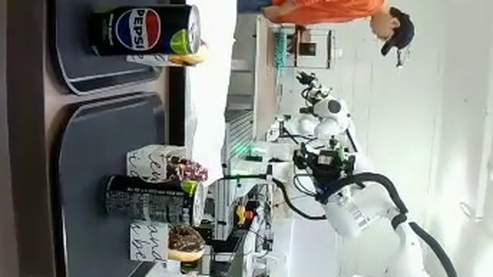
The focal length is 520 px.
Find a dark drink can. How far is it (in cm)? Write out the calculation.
Location: (135, 198)
Edges: (153, 220), (156, 182)
Size in the image = √((156 - 153)² + (220 - 182)²) = 38 px
Actual size ≈ 4.5 cm
Distance from the camera = focal length · actual size / size in the image = 520 · 4.5 / 38 = 61.6 cm
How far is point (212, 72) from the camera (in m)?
0.942
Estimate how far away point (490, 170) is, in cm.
281.2
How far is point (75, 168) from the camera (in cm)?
52.3
